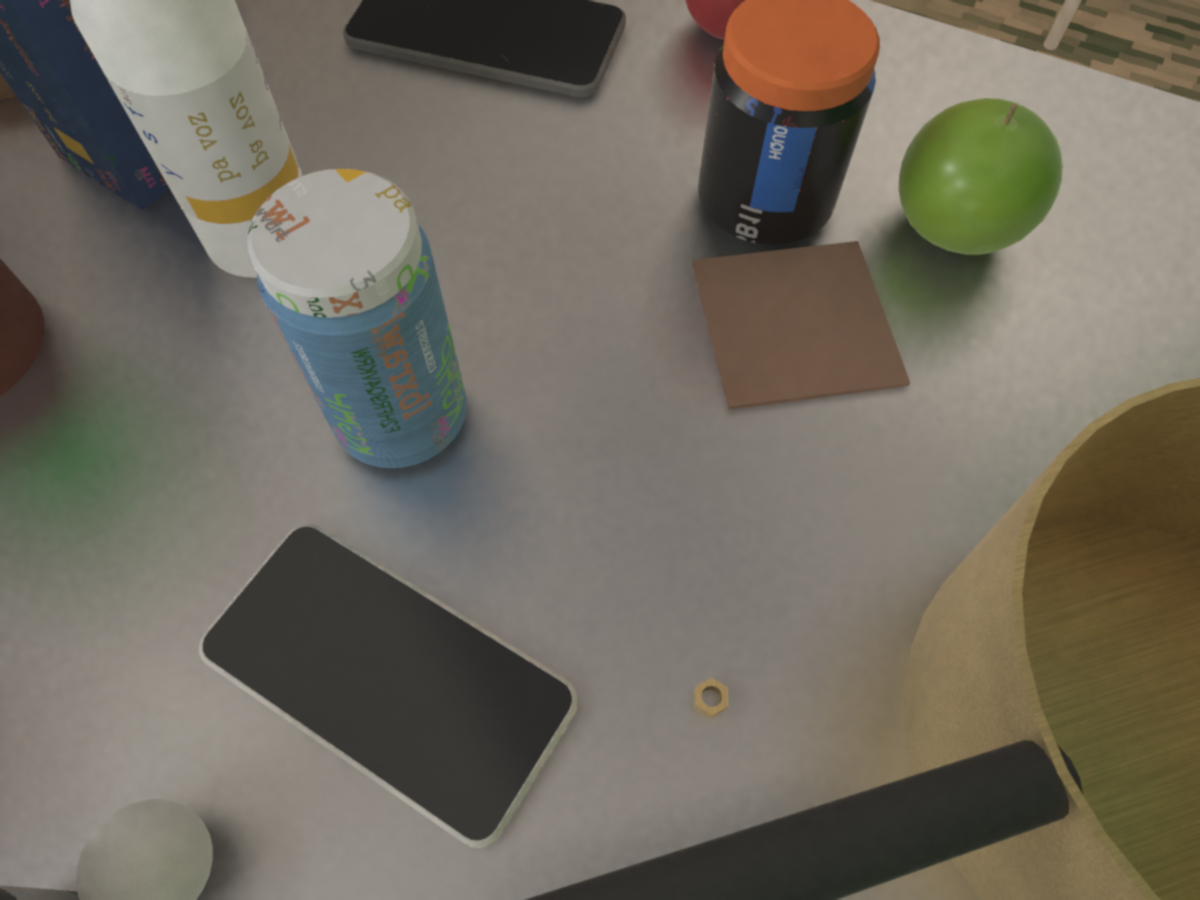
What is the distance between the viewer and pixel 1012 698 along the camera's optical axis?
10.38 inches

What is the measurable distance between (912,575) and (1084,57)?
77.68 inches

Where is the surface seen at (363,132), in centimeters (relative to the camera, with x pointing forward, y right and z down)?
(51.5, -13.5, -18.1)

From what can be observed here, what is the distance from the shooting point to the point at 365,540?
39.8 cm

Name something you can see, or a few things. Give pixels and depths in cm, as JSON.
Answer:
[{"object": "phone", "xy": [496, 38], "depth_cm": 54.1}]

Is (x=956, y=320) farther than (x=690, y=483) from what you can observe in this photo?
Yes

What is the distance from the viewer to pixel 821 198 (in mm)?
449

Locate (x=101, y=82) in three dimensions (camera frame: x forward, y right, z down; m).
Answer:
(0.429, -0.236, -0.174)

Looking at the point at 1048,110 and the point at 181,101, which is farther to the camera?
the point at 1048,110

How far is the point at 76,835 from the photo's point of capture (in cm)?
34.2

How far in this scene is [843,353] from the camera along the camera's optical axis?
44.2cm

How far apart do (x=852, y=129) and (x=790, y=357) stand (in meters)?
0.108

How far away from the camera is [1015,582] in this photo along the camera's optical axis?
0.270 m

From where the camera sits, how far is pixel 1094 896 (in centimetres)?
25.4

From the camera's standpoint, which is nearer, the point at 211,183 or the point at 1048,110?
the point at 211,183

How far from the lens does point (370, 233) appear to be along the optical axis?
12.32 inches

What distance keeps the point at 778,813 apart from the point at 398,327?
232 millimetres

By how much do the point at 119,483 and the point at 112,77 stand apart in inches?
6.81
